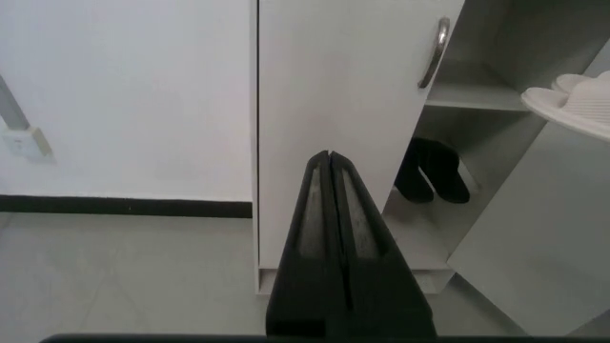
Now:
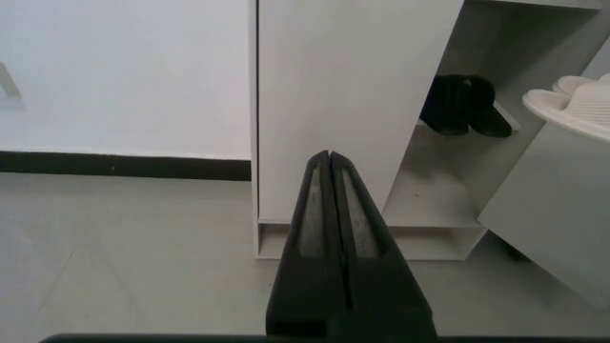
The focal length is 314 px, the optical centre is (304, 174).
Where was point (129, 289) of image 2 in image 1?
[148, 322]
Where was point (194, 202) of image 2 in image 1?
[202, 240]
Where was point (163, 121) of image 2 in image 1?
[175, 171]
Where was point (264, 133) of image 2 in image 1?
[263, 210]
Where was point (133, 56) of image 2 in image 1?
[151, 122]
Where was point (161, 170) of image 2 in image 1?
[172, 210]
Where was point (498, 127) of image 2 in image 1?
[458, 194]
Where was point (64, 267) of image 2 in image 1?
[92, 302]
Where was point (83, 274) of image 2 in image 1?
[108, 309]
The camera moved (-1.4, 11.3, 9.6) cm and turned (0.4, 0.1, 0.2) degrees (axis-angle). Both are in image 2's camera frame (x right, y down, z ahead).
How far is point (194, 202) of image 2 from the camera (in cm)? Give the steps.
In image 1: (202, 240)
Lens distortion: small
Without the rotation = (202, 240) rotated by (-0.4, -0.1, -0.2) degrees = (201, 243)
Parallax in y = 243 - 202 = 41 px
Pixels from centre = 243 - 174 = 69 px
Depth = (focal length * move down - pixels from centre * move ahead) / parallax = (314 * 11.3 - 69 * 9.6) / 41 = (3548.2 - 662.4) / 41 = 2885.8 / 41 = 70.4 cm
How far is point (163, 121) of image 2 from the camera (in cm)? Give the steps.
In image 1: (175, 171)
Lens distortion: small
Without the rotation = (175, 171) rotated by (-0.4, -0.1, -0.2) degrees = (174, 174)
Parallax in y = 174 - 121 = 53 px
Pixels from centre = 174 - 174 = 0 px
Depth = (focal length * move down - pixels from centre * move ahead) / parallax = (314 * 11.3 - 0 * 9.6) / 53 = (3548.2 - 0) / 53 = 3548.2 / 53 = 66.9 cm
